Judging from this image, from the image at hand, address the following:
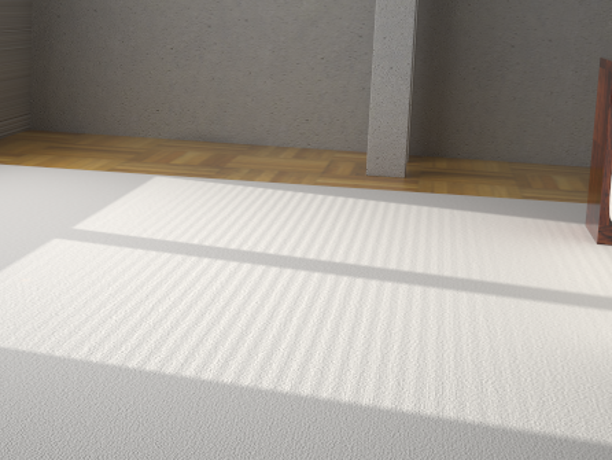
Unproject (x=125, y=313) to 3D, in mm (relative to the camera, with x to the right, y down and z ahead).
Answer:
(-492, 229, 3402)

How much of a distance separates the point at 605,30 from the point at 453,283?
11.3 ft

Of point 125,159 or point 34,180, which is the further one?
point 125,159

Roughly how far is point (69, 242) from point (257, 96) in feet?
9.94

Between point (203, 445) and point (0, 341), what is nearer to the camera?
point (203, 445)

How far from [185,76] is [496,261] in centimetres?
335

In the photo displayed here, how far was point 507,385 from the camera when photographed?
291 cm

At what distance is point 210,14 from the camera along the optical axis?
23.3ft

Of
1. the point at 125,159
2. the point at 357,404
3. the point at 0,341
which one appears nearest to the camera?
the point at 357,404

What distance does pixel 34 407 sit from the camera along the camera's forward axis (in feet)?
8.67

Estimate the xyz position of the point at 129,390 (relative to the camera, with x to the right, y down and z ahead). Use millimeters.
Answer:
(-391, 358, 2768)

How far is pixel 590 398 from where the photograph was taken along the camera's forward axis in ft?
9.27

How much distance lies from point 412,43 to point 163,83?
178cm

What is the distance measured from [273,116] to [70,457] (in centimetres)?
492

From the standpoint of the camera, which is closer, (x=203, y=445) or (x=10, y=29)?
(x=203, y=445)

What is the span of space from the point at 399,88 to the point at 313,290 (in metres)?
2.55

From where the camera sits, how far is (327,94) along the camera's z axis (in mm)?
7102

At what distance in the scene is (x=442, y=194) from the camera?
5731 millimetres

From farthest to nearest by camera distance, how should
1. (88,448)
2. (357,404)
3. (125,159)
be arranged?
(125,159)
(357,404)
(88,448)

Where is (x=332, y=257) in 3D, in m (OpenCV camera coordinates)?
(0.10, 0.10, 4.24)

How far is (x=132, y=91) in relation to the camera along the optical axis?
7.23 meters

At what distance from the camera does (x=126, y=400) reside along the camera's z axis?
2.71 metres

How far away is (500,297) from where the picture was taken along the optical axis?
3771 mm
